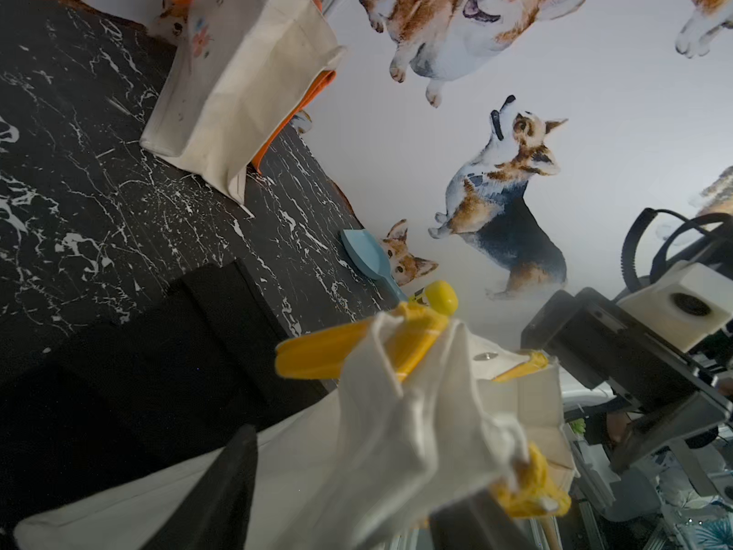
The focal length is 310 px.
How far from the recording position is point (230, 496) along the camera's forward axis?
0.071m

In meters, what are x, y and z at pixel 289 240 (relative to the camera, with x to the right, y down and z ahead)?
(-0.132, -0.055, 0.506)

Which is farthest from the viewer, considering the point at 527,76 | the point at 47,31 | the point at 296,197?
the point at 527,76

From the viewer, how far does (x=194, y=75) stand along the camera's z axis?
13.74 inches

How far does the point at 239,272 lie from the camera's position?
37.9cm

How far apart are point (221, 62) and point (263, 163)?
24.0 centimetres

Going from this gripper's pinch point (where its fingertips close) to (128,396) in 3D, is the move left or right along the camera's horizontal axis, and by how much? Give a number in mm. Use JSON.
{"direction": "left", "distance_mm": 174}

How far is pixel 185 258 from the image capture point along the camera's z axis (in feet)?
1.084

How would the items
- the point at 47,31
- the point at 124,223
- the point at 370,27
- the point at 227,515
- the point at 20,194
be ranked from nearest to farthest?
the point at 227,515 < the point at 20,194 < the point at 124,223 < the point at 47,31 < the point at 370,27

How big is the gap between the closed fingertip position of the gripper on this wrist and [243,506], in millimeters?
31

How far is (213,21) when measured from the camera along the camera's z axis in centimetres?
33.8

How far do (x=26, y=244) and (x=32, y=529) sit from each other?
0.188 meters

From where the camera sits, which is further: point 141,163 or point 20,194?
point 141,163

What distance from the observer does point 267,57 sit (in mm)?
350

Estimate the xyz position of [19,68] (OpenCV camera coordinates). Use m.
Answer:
(-0.350, -0.194, 0.275)

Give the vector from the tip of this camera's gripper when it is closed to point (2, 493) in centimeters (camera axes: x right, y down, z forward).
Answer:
(-19.9, 6.8, 6.4)

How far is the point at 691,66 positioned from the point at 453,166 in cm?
39.9

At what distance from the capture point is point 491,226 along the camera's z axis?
72.9 cm

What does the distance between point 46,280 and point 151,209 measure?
127 mm

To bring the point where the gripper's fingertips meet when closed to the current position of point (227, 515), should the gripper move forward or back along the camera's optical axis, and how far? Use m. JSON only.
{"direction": "back", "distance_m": 0.027}

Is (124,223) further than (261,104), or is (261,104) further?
(261,104)

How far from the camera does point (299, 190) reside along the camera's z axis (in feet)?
2.012

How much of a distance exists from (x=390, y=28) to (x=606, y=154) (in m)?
0.510

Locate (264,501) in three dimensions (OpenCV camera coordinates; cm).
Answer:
(-4.3, 8.7, 12.5)

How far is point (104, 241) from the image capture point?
27.0 centimetres

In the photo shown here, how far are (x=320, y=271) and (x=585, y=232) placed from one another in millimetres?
555
